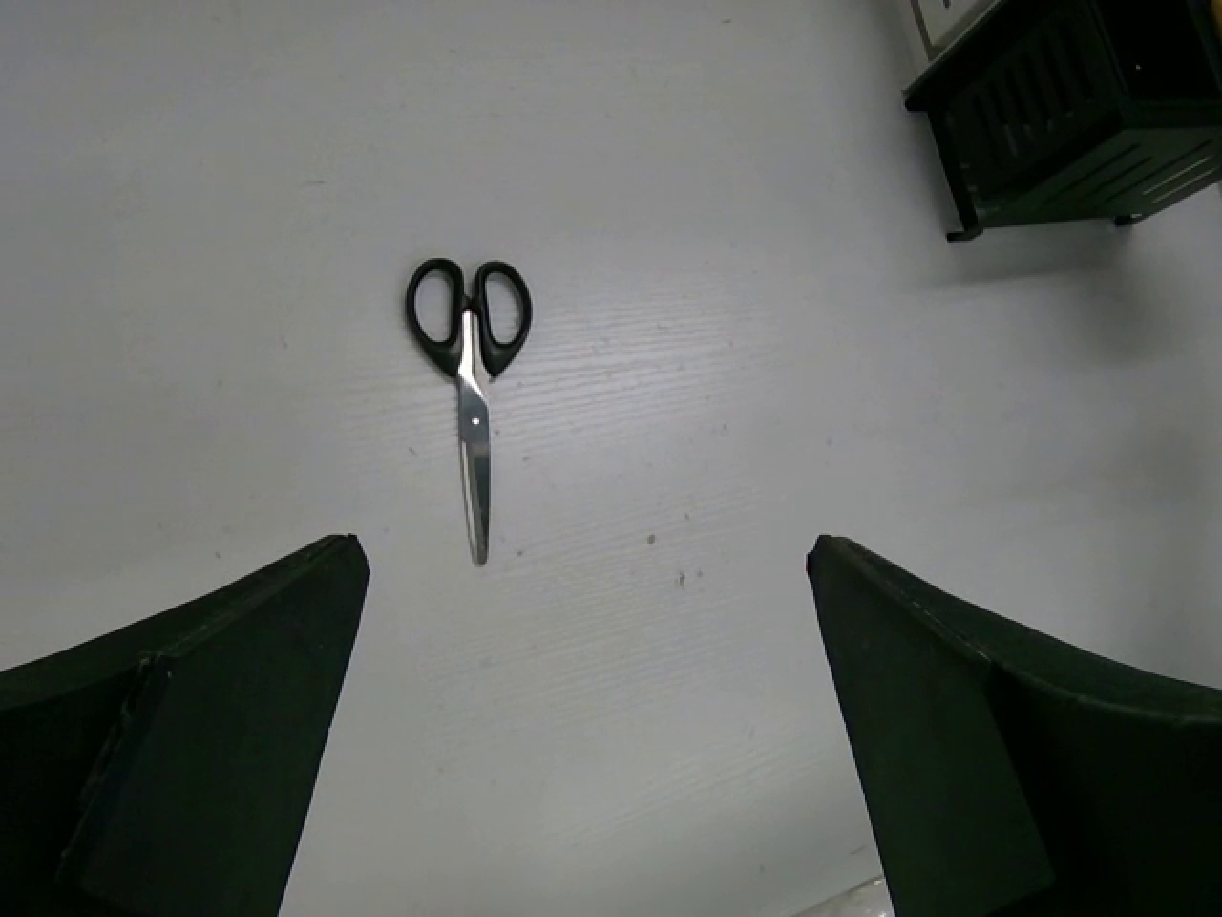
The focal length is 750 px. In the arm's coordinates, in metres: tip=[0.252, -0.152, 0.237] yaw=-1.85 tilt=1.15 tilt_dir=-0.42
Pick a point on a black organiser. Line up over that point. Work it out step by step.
Black organiser: at (1075, 109)
Going straight down, the gripper lands at: (462, 611)
Offset right in the picture ≈ 0.312 m
Offset up in the picture ≈ 0.272 m
Picture right, in the arm's axes = (cos(yaw), sin(yaw)) = (cos(-1.85), sin(-1.85)) = (-0.276, -0.961)
Picture up, in the arm's axes = (-sin(yaw), cos(yaw)) = (0.961, -0.276)
Move = offset right * picture right + offset up * picture up = 0.312 * (-0.276, -0.961) + 0.272 * (0.961, -0.276) = (0.175, -0.375) m
Goal = tip + move = (0.252, -0.152) + (0.175, -0.375) = (0.427, -0.527) m
Length of the move = sqrt(0.175^2 + (-0.375)^2) = 0.414 m
Lined up already (within 0.02 m)? 0.414 >= 0.02, so no
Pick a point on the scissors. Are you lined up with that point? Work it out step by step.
Scissors: at (468, 339)
Going straight down, the gripper lands at: (462, 611)
Offset right in the picture ≈ -0.004 m
Offset up in the picture ≈ 0.136 m
Picture right, in the arm's axes = (cos(yaw), sin(yaw)) = (cos(-1.85), sin(-1.85)) = (-0.276, -0.961)
Picture up, in the arm's axes = (-sin(yaw), cos(yaw)) = (0.961, -0.276)
Move = offset right * picture right + offset up * picture up = -0.004 * (-0.276, -0.961) + 0.136 * (0.961, -0.276) = (0.132, -0.034) m
Goal = tip + move = (0.252, -0.152) + (0.132, -0.034) = (0.384, -0.186) m
Length of the move = sqrt(0.132^2 + (-0.034)^2) = 0.136 m
Lined up (within 0.02 m)? 0.136 >= 0.02, so no
